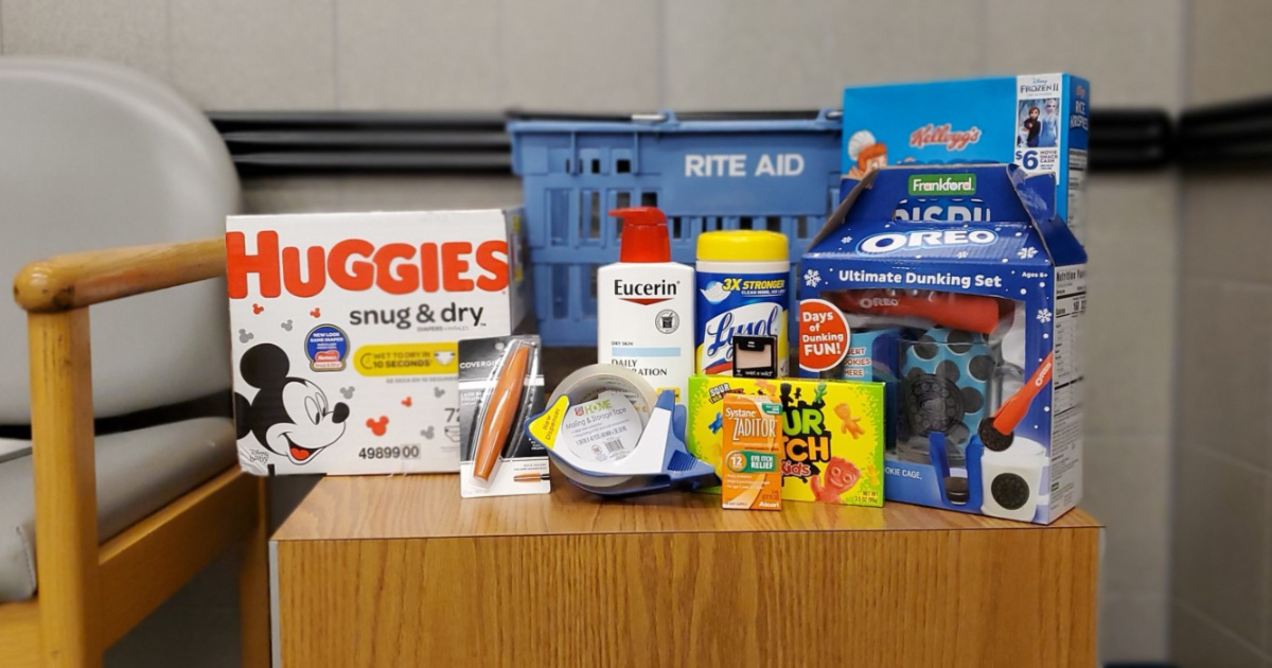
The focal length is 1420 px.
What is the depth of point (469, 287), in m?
1.247
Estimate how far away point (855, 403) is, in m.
1.140
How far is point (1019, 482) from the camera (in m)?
1.105
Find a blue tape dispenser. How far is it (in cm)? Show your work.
Location: (617, 435)
Edge pixels: (548, 405), (719, 478)
Size in pixels = √((719 − 548)² + (478 − 405)²) = 186 px
Real size ≈ 15.3 cm
Depth = focal length × real size / size in pixels = 1420 × 15.3 / 186 = 116.8 cm
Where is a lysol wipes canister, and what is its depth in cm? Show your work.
Location: (740, 295)
Edge pixels: (726, 374), (751, 230)
Size in pixels = √((751 − 726)² + (374 − 230)²) = 146 px
Real size ≈ 12.5 cm
Depth = focal length × real size / size in pixels = 1420 × 12.5 / 146 = 121.6 cm
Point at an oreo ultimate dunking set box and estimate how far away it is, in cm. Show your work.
Location: (956, 332)
Edge pixels: (898, 167), (1028, 521)
Size in pixels = √((1028 − 898)² + (521 − 167)²) = 377 px
Real size ≈ 30.3 cm
Depth = focal length × real size / size in pixels = 1420 × 30.3 / 377 = 114.1 cm
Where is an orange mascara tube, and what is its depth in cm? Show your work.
Location: (500, 411)
Edge pixels: (478, 477), (523, 344)
Size in pixels = √((523 − 478)² + (477 − 344)²) = 140 px
Real size ≈ 11.9 cm
Depth = focal length × real size / size in pixels = 1420 × 11.9 / 140 = 120.7 cm
